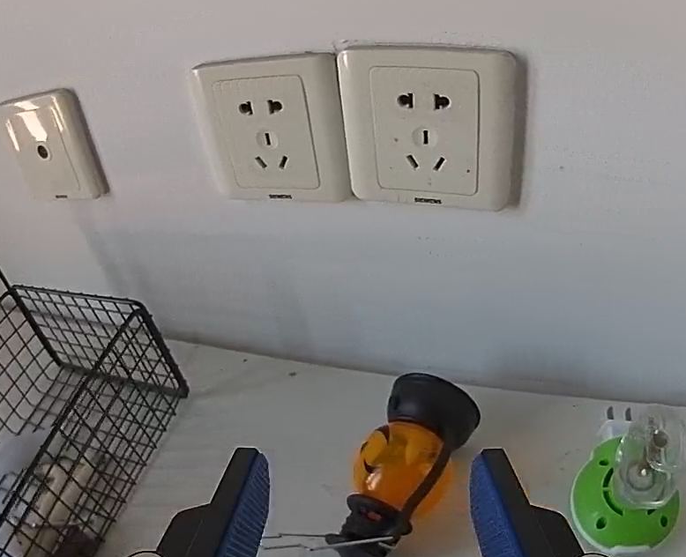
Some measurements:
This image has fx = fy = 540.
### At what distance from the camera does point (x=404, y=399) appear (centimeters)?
30 centimeters

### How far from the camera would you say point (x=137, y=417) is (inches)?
15 inches

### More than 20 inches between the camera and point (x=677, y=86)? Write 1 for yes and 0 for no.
0

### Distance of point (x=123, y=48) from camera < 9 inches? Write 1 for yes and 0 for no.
0

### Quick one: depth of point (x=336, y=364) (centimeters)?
40 centimeters

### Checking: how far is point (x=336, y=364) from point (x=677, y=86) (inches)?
12 inches

